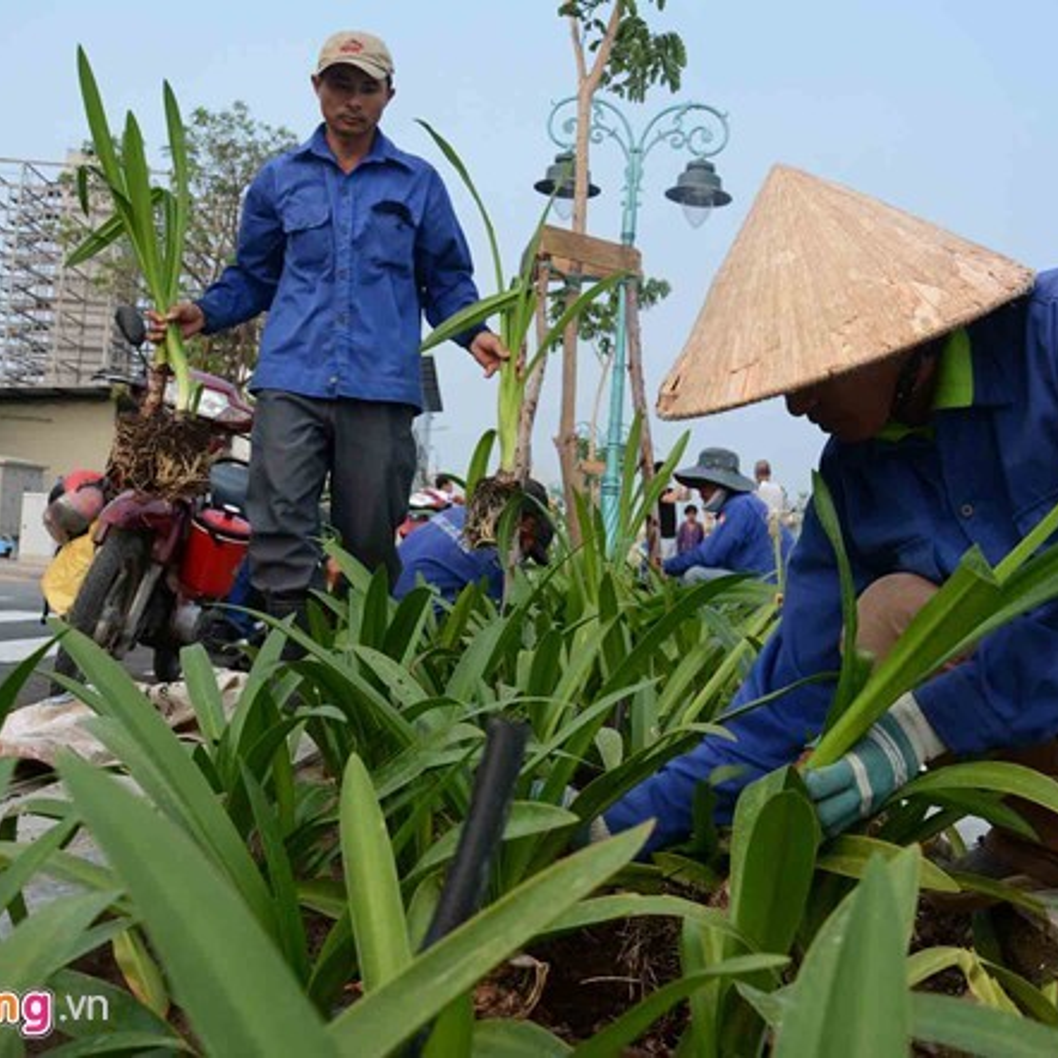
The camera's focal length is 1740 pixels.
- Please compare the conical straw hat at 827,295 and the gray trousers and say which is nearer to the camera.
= conical straw hat
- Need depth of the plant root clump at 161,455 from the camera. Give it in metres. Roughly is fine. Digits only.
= 3.3
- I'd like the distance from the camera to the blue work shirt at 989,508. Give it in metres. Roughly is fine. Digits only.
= 2.1
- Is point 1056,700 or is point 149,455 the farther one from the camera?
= point 149,455
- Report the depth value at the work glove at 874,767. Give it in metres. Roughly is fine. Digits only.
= 1.8
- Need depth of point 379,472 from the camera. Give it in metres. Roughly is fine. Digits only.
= 3.4
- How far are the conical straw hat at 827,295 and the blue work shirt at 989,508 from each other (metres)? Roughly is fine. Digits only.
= 0.4
